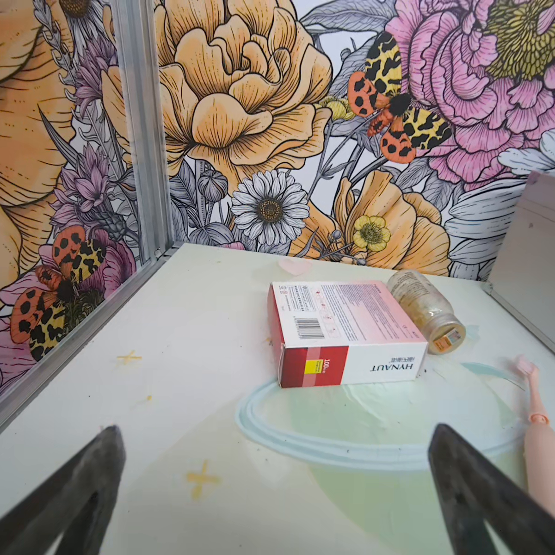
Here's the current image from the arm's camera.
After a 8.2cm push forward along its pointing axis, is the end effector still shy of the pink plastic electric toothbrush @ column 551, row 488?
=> No
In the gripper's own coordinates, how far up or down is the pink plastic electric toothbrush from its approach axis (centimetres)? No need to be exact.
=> Down: 12cm
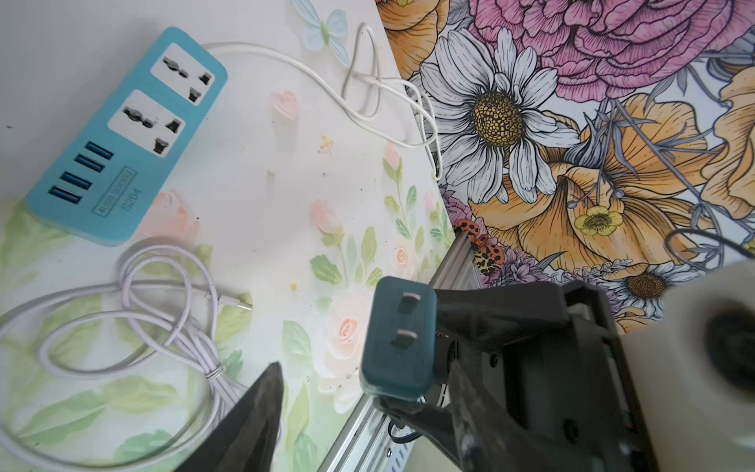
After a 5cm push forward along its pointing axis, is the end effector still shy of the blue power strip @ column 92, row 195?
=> Yes
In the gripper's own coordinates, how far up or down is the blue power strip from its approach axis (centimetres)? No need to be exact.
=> Up: 3cm
